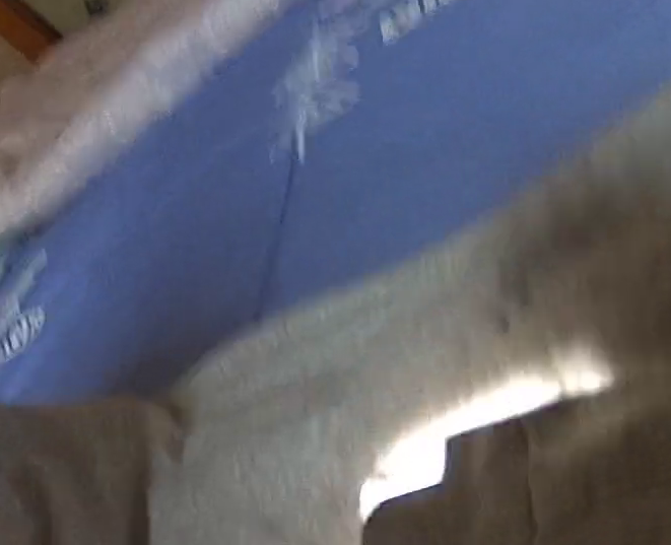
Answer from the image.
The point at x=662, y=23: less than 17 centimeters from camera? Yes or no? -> No
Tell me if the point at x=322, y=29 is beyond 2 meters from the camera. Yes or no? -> No
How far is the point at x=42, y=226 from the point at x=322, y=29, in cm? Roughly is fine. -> It's about 61 centimeters.
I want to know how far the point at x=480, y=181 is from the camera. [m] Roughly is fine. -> Depth: 0.33 meters.
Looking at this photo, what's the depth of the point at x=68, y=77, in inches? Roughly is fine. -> Its depth is about 53 inches.
